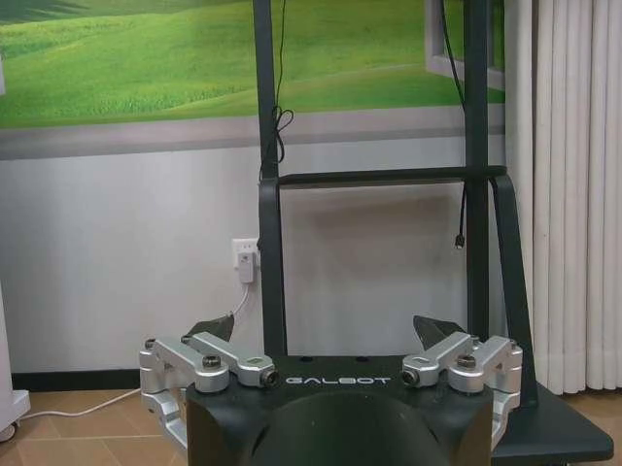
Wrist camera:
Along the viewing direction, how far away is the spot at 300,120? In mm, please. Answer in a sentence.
Seen from the camera, the spot at 300,120 lies at a depth of 1056 millimetres.
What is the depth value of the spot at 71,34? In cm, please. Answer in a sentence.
In this image, the depth of the spot at 71,34 is roughly 103.8 centimetres.
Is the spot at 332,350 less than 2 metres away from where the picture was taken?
yes
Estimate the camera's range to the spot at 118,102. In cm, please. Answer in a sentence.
The spot at 118,102 has a depth from the camera of 105.5 centimetres.
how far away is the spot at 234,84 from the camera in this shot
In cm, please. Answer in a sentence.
Seen from the camera, the spot at 234,84 lies at a depth of 104.7 centimetres.
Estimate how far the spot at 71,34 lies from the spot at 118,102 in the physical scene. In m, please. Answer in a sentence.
The direct distance between the spot at 118,102 and the spot at 71,34 works out to 0.219 metres.
